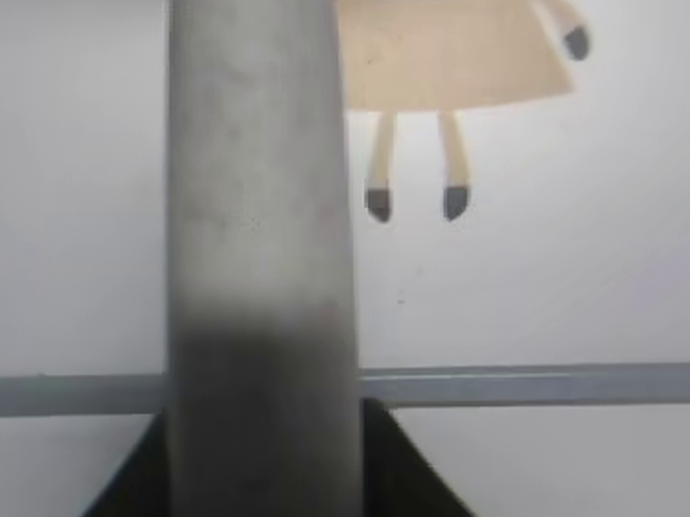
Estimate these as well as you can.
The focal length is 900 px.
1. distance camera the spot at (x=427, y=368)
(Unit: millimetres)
Looks like 191mm.
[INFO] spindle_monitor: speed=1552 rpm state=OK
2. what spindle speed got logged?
1552 rpm
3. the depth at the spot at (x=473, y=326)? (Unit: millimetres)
Around 190mm.
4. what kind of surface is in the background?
It's a plain white surface with a grey strip running across it and part of a cartoon figure on it.
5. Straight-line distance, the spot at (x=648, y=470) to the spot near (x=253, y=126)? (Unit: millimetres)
I get 144mm.
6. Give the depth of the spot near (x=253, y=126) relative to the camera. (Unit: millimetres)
I'd estimate 87mm.
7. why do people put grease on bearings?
Grease cuts friction and wear between the moving parts and helps keep out dirt and moisture.
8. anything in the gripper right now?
Can't tell for sure, since a blurry grey bar close to the lens blocks much of the view.
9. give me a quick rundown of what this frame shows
A blurry grey bar runs top to bottom, left of center, with dark shapes on either side of its lower end. Behind it is a white surface with part of a beige cartoon figure whose limbs have dark tips. A grey strip crosses the surface below the figure.
